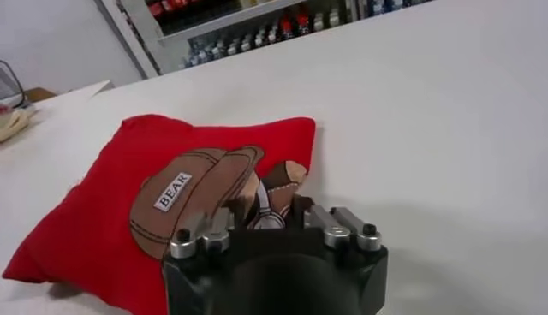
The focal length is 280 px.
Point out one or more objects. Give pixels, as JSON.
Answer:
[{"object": "T-shirt", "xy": [94, 205]}]

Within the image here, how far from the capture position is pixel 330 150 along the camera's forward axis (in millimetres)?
270

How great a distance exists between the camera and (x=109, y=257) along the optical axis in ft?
0.76

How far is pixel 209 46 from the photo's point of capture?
1461mm

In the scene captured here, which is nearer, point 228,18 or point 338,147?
point 338,147

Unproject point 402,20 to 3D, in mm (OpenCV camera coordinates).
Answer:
(194, -216, 435)

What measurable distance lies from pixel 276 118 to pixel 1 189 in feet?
1.53

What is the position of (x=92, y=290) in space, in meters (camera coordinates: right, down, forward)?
(-0.144, 0.101, 0.220)

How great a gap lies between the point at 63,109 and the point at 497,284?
0.87 meters

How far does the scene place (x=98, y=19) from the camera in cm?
196.6

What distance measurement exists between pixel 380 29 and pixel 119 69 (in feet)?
7.56

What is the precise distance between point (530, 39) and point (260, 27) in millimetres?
1363

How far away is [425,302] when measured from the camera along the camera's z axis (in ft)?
0.51

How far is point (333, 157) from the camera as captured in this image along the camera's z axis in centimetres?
26.2

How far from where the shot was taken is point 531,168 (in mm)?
192

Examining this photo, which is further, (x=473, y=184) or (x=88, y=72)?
(x=88, y=72)

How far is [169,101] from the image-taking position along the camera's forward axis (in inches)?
19.73
